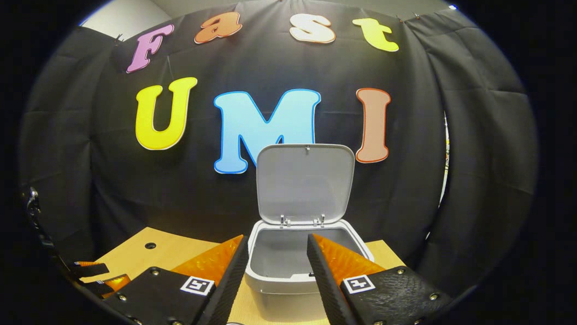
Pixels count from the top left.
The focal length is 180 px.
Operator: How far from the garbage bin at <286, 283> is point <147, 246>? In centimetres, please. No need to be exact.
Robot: 64 cm
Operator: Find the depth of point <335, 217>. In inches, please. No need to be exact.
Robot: 14 in
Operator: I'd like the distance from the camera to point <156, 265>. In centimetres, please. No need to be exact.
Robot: 36 cm
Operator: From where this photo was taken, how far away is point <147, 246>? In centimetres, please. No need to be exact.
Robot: 44 cm
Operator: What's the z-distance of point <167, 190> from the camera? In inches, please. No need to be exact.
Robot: 21 in
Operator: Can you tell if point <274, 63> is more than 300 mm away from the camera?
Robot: yes
